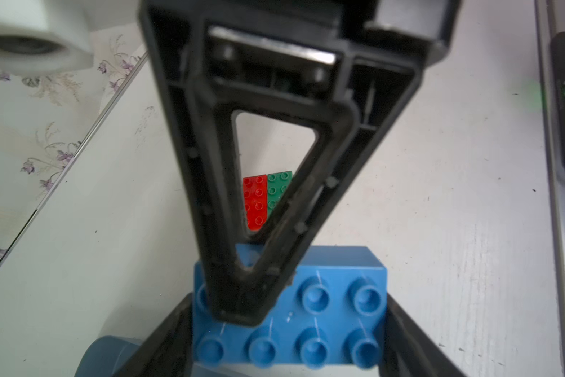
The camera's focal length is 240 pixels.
the light blue brick lateral side - right
